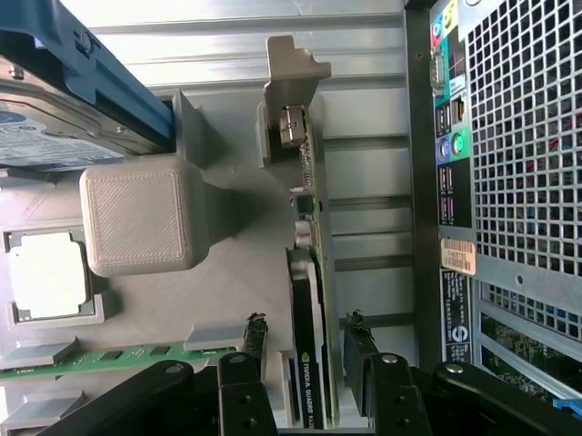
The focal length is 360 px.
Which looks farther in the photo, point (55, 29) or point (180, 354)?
point (180, 354)

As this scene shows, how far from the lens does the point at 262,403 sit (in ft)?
0.264

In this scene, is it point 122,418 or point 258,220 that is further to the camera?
point 258,220

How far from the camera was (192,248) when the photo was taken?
9.2 centimetres

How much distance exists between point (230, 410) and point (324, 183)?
16.5 centimetres

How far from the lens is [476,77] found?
0.566 feet

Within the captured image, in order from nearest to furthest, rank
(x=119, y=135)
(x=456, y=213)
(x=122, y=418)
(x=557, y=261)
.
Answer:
(x=122, y=418) → (x=557, y=261) → (x=119, y=135) → (x=456, y=213)

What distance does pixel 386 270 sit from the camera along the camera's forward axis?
0.785 feet

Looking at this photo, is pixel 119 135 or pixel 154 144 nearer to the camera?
pixel 119 135

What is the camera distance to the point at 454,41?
190mm

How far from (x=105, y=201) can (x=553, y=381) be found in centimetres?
17.7

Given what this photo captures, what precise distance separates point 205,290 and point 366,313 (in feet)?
0.351

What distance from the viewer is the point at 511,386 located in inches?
3.50

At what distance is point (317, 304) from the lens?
0.155 m

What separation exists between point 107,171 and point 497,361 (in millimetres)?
215

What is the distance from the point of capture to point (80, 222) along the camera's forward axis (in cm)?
21.6

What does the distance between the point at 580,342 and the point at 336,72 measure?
0.632 ft

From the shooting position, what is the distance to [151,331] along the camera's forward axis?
230mm

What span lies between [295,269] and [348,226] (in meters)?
0.088

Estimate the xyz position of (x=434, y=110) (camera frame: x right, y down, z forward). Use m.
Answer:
(0.087, -0.068, 0.215)

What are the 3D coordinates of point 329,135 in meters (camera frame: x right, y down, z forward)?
(0.026, -0.057, 0.236)

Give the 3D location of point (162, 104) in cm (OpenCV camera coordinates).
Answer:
(-6.3, -5.8, 17.6)

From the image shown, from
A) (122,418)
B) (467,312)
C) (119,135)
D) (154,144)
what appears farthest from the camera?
(467,312)
